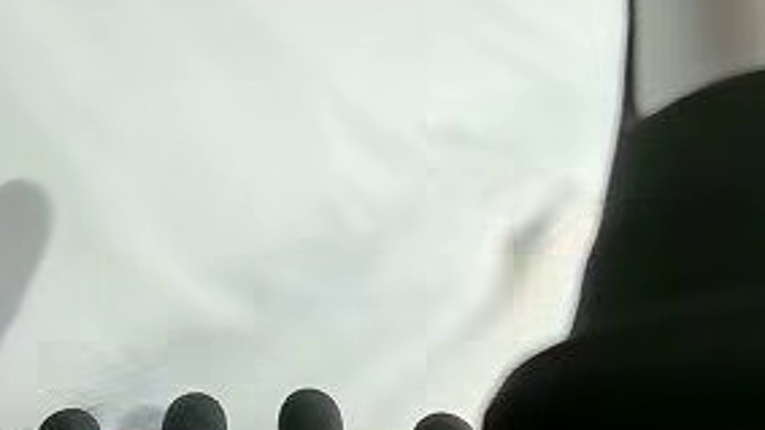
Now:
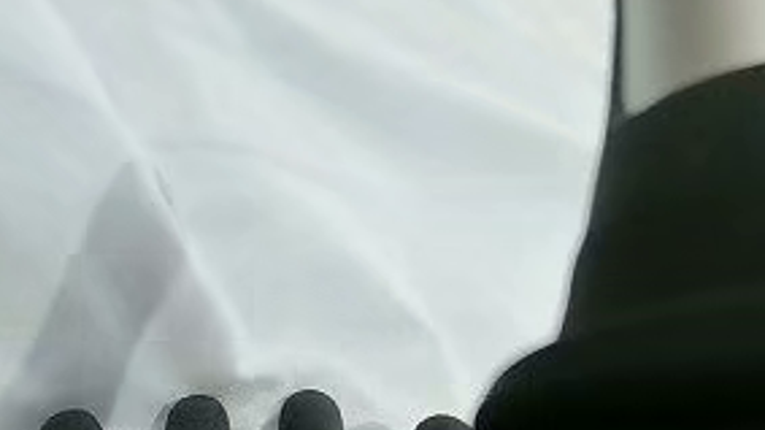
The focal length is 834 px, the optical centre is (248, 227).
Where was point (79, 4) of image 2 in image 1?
out of view
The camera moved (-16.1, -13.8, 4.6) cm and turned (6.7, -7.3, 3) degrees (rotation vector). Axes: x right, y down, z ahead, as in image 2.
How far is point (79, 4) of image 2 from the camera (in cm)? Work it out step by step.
Same point in image 1: out of view, so can't triangulate
Depth ≈ 21.1 cm
